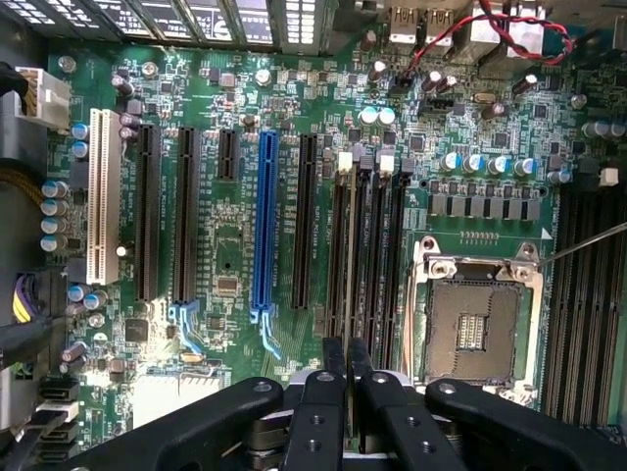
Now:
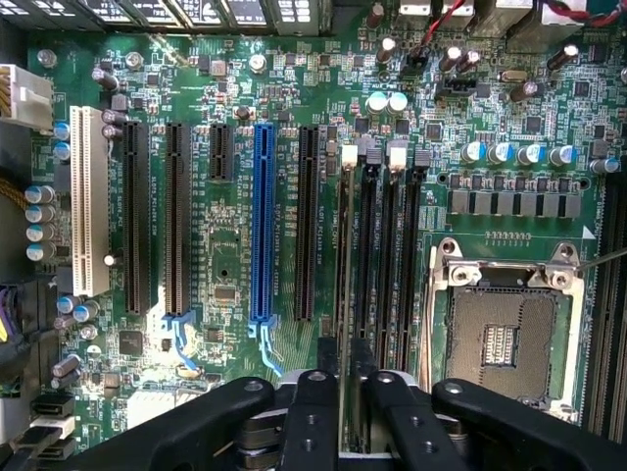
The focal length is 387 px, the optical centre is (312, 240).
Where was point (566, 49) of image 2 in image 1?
[527, 77]
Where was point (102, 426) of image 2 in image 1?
[105, 410]
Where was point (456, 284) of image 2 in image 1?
[434, 277]
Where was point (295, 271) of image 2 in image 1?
[293, 264]
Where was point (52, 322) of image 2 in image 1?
[63, 309]
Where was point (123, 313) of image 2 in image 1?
[132, 302]
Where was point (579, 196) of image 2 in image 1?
[538, 202]
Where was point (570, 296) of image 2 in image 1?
[531, 289]
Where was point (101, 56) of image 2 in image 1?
[118, 64]
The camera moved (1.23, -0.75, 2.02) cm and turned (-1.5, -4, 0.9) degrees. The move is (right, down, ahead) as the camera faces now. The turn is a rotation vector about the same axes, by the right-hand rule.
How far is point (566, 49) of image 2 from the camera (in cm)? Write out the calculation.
Match in image 1: (527, 77)
Lens distortion: small
Corrected for the turn = (527, 77) rotated by (1.5, 4, -0.9) degrees = (564, 54)
Shift in y = 54 - 49 = 5 px, too small to triangulate
Depth ≈ 16.1 cm
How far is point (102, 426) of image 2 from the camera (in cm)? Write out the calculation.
Match in image 1: (105, 410)
Lens distortion: small
Corrected for the turn = (105, 410) rotated by (1.5, 4, -0.9) degrees = (143, 396)
Shift in x = 143 - 102 = 41 px
Pixels from centre = 143 - 312 = -169 px
Depth = (focal length × move right - pixels from centre × move ahead) / shift = (387 × 1.23 - (-169) × 2.02) / 41 = (476.01 - (-341.38)) / 41 = 817.39 / 41 = 19.9 cm
